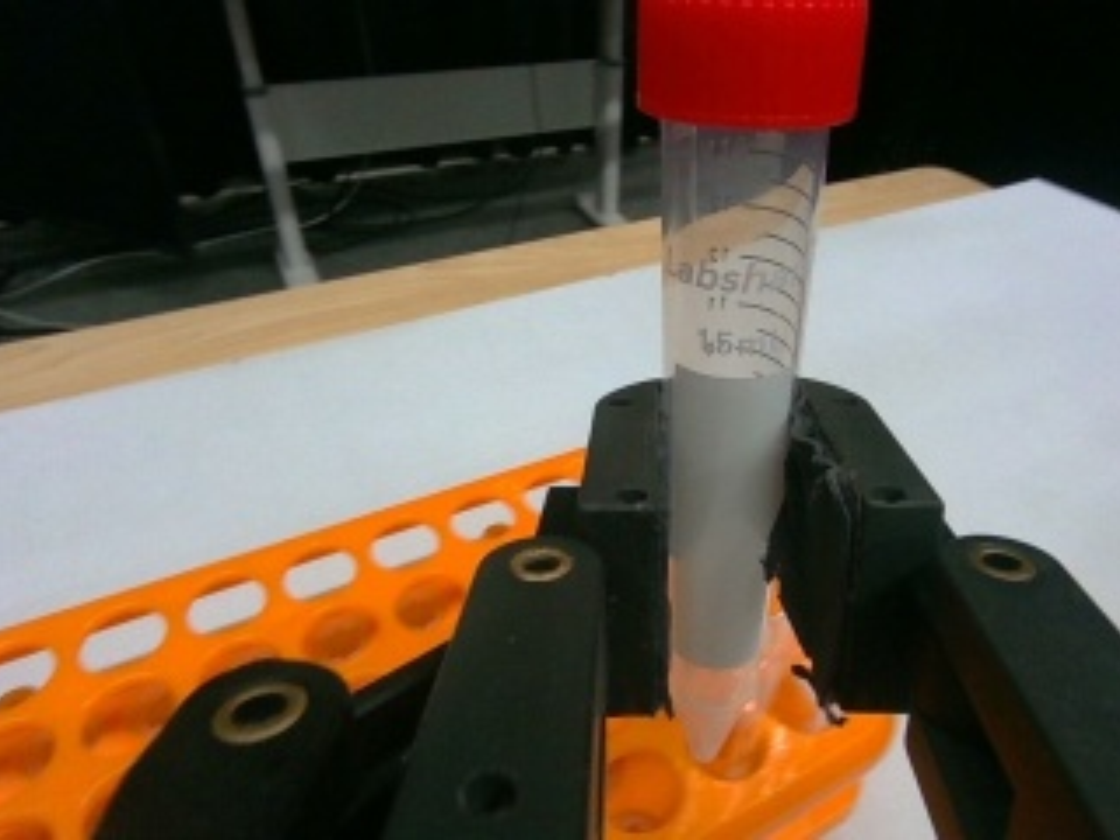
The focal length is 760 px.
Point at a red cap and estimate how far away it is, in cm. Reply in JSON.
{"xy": [750, 61], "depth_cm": 6.0}
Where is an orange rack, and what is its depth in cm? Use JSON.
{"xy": [43, 701], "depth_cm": 16.7}
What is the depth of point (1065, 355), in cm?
40.7
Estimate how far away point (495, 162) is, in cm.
223.8
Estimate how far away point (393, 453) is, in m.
0.310
